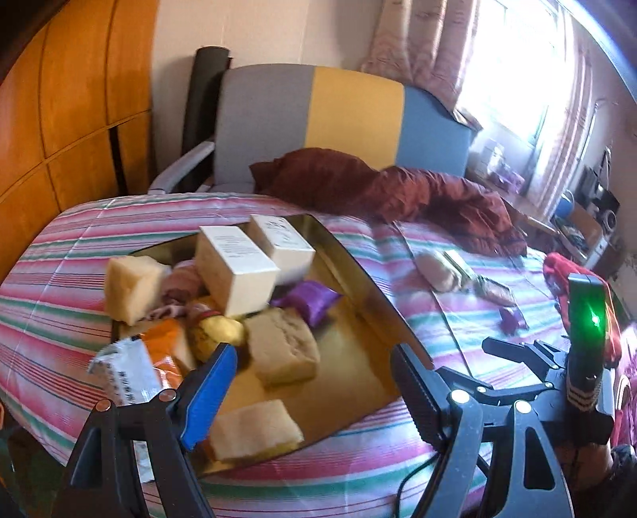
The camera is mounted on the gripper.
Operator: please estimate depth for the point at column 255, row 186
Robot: 0.710 m.
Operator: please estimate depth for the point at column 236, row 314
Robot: 0.230 m.
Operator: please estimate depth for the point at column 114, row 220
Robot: 0.390 m.
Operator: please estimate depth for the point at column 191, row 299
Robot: 0.235 m.
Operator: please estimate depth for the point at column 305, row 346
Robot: 0.216 m.
